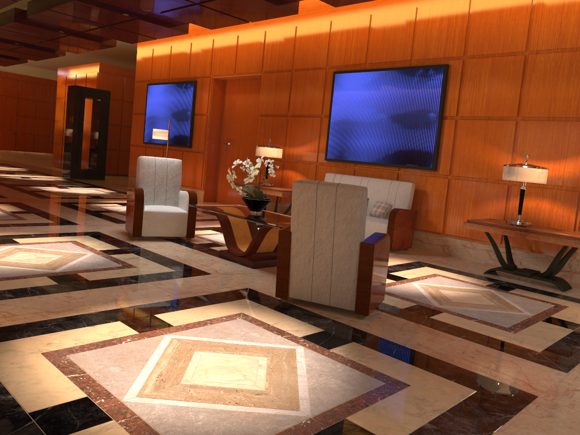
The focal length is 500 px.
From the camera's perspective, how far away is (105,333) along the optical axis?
2.90 m

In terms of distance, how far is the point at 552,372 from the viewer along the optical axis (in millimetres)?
2956

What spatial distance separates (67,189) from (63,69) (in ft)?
28.5

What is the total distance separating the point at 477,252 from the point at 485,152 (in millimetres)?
1311

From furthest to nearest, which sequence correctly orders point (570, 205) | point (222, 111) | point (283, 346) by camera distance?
point (222, 111) → point (570, 205) → point (283, 346)

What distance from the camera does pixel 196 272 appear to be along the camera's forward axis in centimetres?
456

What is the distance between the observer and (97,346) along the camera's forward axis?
2704 mm

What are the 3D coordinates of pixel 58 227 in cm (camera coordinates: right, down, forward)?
(-282, 37, 610)

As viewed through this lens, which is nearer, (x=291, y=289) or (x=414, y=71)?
(x=291, y=289)

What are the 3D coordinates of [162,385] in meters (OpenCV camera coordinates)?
(-0.59, 0.88, 2.34)

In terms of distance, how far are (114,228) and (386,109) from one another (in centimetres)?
419

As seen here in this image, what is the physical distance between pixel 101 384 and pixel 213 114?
347 inches

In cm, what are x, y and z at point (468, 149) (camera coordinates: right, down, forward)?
(236, -64, 664)

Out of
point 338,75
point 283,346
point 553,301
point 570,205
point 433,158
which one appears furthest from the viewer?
point 338,75

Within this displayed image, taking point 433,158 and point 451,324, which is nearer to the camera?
point 451,324

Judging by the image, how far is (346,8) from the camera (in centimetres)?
811

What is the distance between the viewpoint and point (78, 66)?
16.7 meters

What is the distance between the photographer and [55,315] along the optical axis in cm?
311

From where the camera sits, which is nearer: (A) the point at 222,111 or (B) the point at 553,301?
(B) the point at 553,301

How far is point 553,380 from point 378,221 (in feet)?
13.2

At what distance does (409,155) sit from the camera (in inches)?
283

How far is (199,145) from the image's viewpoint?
35.4ft

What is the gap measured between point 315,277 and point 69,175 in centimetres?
1159
